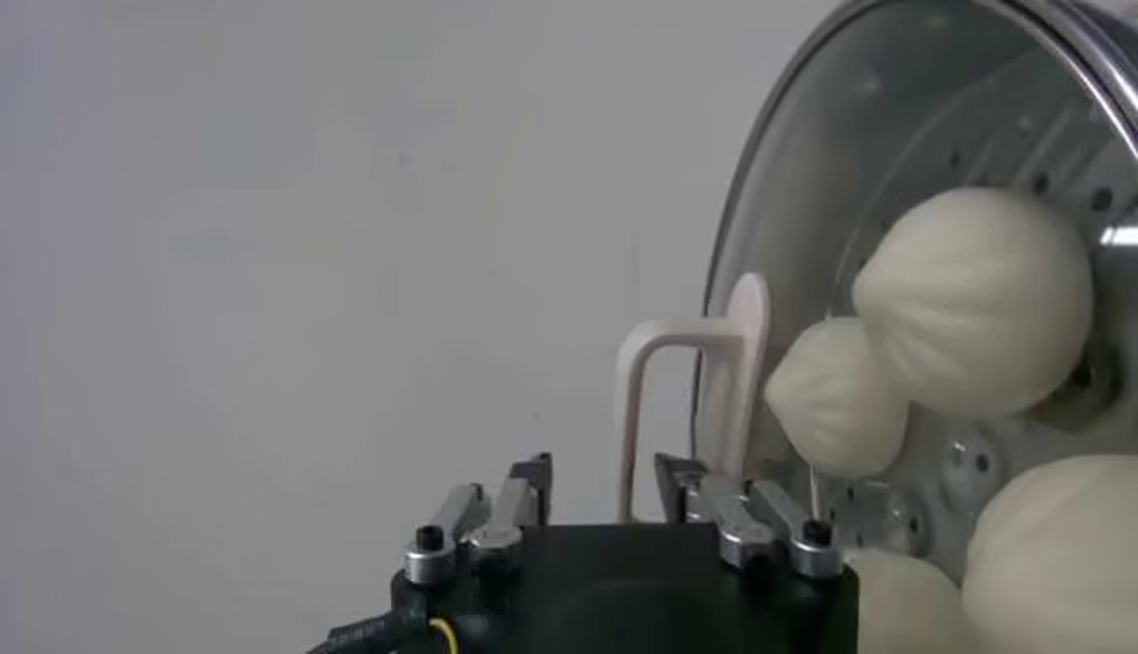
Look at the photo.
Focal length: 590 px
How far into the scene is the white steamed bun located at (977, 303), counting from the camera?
Close to 18.2 centimetres.
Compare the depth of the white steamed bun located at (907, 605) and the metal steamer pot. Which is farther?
The metal steamer pot, it's more distant.
